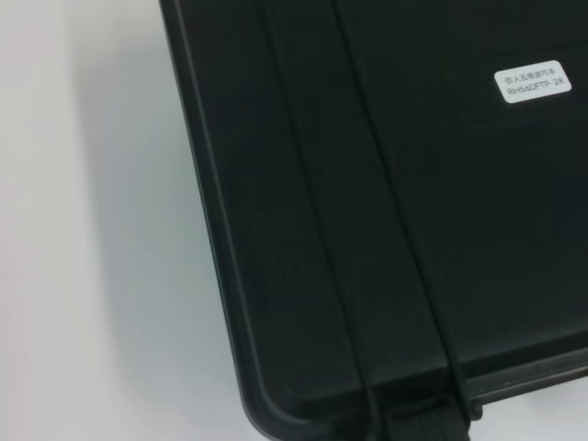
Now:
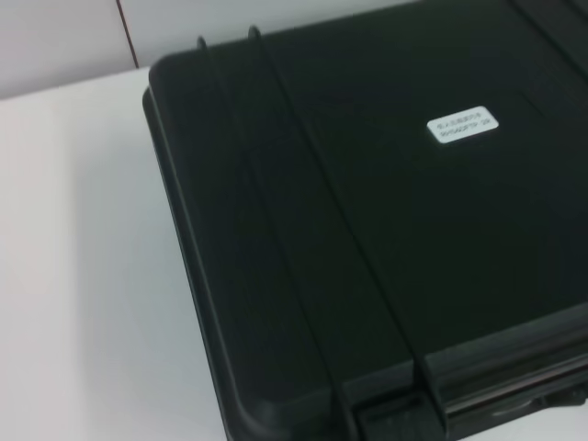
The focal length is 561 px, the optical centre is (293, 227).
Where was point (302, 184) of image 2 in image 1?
[354, 87]
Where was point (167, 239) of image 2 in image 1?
[175, 156]
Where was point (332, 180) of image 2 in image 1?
[391, 85]
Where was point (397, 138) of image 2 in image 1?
[472, 41]
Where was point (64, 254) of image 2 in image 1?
[55, 163]
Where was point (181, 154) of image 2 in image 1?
[206, 40]
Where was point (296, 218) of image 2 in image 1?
[344, 127]
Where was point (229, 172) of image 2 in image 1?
[264, 66]
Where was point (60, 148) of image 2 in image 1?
[56, 41]
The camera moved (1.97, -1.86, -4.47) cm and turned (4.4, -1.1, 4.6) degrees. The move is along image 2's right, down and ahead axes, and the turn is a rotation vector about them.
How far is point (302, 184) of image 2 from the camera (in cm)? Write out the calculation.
In image 1: (354, 87)
Lens distortion: small
With the camera's turn undone = (354, 87) rotated by (-4.4, 1.1, -4.6) degrees = (354, 127)
Disparity in y = 127 - 184 = -57 px
Pixels from centre = 127 - 227 = -100 px
Depth = (focal length * move down - pixels from centre * move ahead) / disparity = (561 * (-1.86) - (-100) * (-4.47)) / (-57) = (-1043.46 - 447) / (-57) = -1490.46 / (-57) = 26.1 cm
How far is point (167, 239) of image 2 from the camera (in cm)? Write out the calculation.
In image 1: (175, 156)
Lens distortion: small
With the camera's turn undone = (175, 156) rotated by (-4.4, 1.1, -4.6) degrees = (183, 209)
Disparity in y = 209 - 239 = -30 px
Pixels from centre = 209 - 227 = -18 px
Depth = (focal length * move down - pixels from centre * move ahead) / disparity = (561 * (-1.86) - (-18) * (-4.47)) / (-30) = (-1043.46 - 80.46) / (-30) = -1123.92 / (-30) = 37.5 cm
